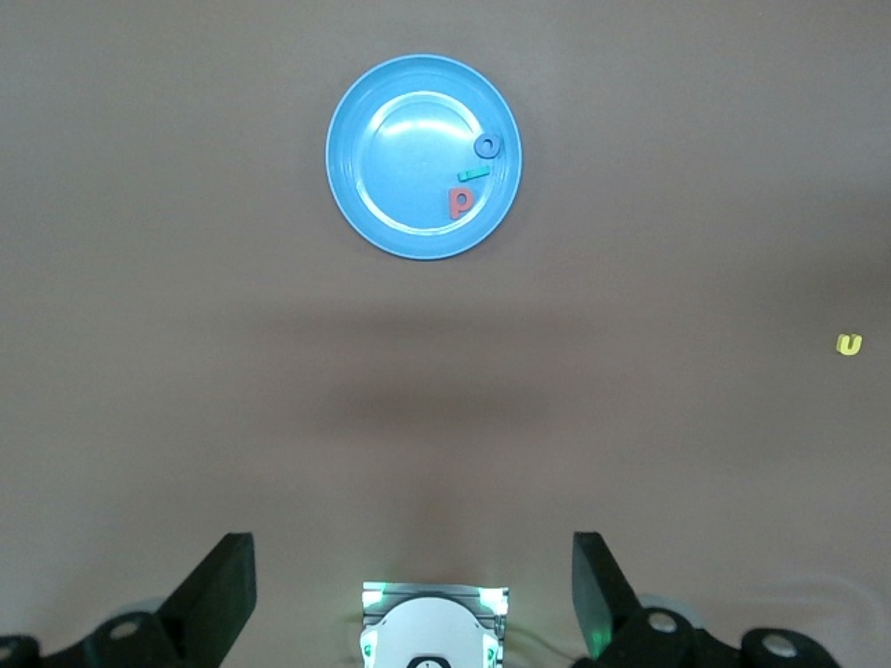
Operator: How about the blue plate, does it exceed 0.3 metres across? Answer in JSON.
Robot: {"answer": false}
Operator: The blue plate is how far from the camera in meters? Answer in JSON.
Robot: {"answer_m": 0.559}
